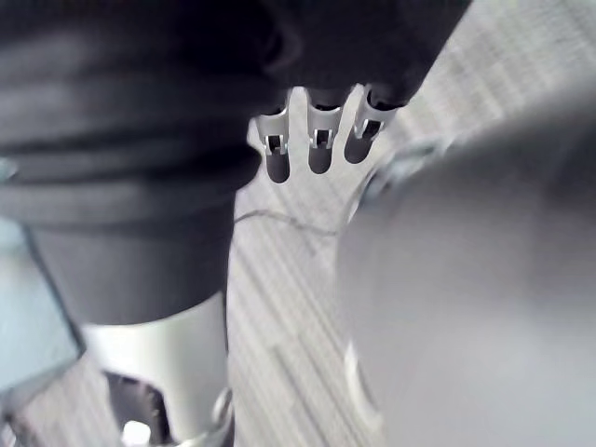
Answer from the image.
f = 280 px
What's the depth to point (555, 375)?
10 centimetres

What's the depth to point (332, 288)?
63 centimetres

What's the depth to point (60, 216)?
7 centimetres

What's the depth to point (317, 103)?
14 centimetres

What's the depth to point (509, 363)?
11 centimetres

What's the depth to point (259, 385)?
70 centimetres

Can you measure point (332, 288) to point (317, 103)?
53 centimetres

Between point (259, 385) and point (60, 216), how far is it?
74 centimetres

